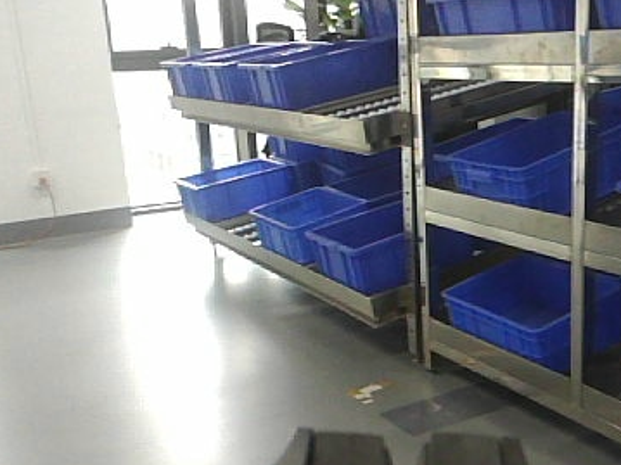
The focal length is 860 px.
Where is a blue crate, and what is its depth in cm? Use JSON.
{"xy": [284, 222], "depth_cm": 306.3}
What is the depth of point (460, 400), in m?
2.340
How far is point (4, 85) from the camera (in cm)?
395.4
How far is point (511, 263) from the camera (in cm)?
240.2
